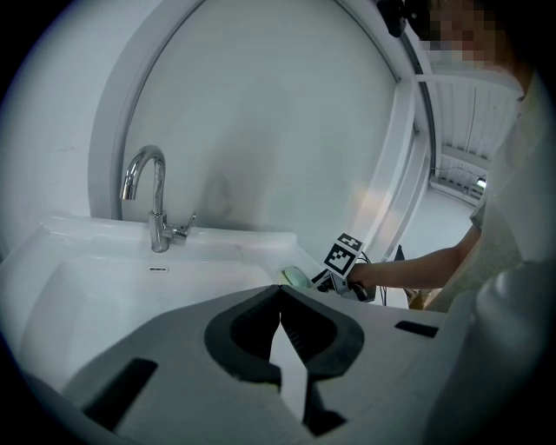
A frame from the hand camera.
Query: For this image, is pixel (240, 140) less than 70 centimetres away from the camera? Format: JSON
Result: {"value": true}
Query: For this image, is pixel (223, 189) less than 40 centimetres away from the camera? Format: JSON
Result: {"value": false}
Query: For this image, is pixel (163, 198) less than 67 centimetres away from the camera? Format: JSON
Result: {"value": true}
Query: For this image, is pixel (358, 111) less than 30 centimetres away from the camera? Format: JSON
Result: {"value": false}
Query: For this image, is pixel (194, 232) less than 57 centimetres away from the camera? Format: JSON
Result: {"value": true}
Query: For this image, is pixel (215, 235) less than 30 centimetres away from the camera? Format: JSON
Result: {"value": false}
